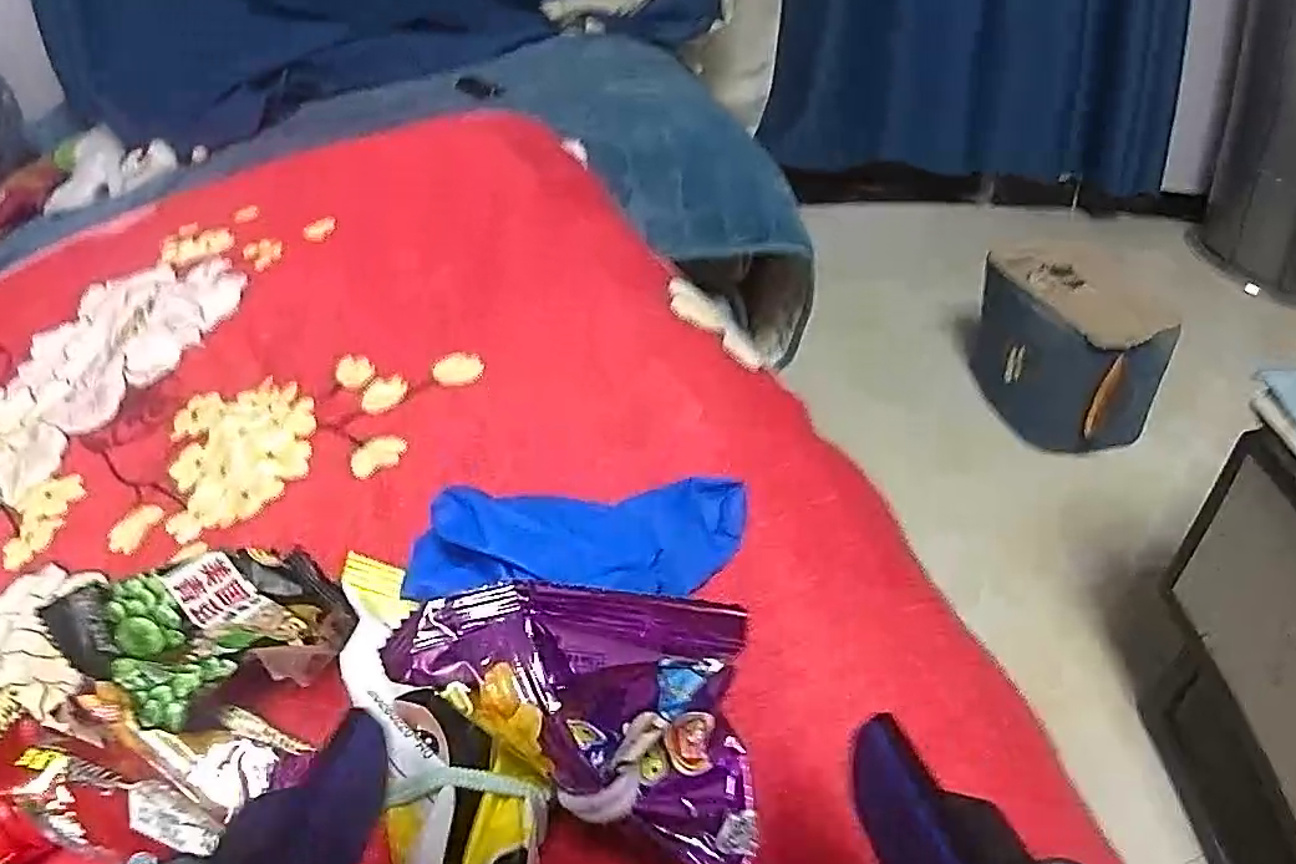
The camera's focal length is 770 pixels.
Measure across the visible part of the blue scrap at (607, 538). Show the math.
Actual span ≈ 8.2 cm
Edge pixels: (415, 541), (744, 537)
Span in the image = √((744 − 415)² + (541 − 537)²) = 329 px
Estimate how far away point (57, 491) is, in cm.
24.0
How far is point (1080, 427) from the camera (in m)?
1.002
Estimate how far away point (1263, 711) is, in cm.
51.9
